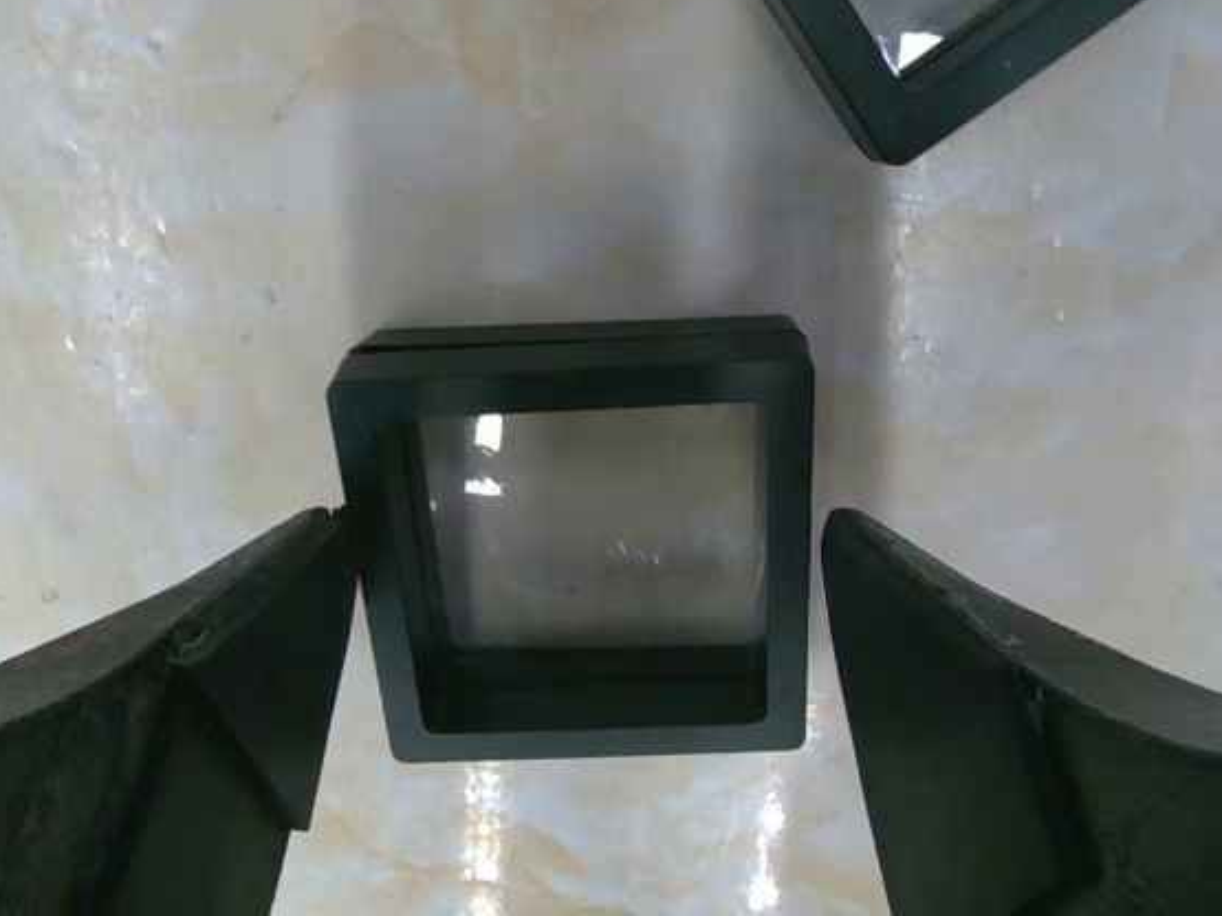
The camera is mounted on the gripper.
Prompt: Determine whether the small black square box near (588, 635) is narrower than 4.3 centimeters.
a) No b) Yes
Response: a

